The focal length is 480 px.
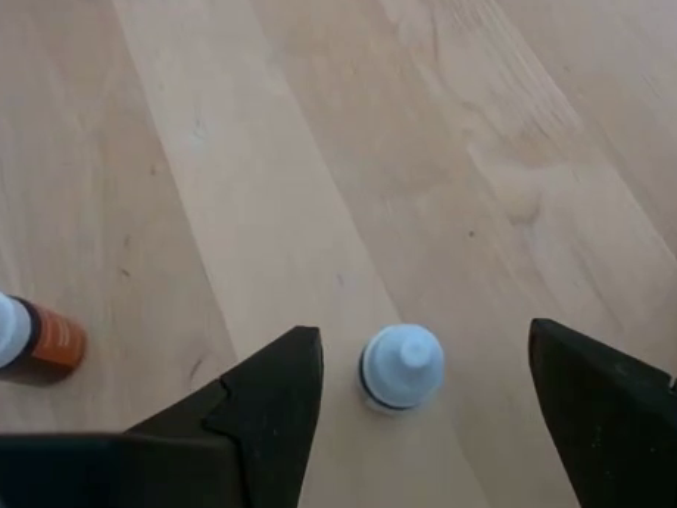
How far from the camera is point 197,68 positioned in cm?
17.1

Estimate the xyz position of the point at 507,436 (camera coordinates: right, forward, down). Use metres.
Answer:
(0.045, 0.122, 0.049)

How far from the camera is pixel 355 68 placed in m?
0.172

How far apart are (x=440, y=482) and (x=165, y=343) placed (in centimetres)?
8.1

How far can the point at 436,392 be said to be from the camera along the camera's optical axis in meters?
0.127

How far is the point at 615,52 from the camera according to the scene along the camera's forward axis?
0.178 meters

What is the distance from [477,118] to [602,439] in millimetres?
120

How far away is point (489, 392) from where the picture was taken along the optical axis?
0.416ft

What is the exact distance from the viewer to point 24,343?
10.9 centimetres

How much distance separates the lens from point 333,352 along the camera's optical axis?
13.2 cm

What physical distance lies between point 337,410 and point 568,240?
8.9cm

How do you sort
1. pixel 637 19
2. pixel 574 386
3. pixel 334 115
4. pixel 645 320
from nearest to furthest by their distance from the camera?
pixel 574 386, pixel 645 320, pixel 334 115, pixel 637 19

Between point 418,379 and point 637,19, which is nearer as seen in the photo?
point 418,379

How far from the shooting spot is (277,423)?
0.072 meters

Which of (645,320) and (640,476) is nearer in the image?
(640,476)

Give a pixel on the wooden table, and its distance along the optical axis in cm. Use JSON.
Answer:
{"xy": [349, 121], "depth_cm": 16.3}

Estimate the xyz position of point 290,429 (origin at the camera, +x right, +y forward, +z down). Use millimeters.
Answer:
(-8, 78, 29)

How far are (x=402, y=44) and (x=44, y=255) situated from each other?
0.451 feet
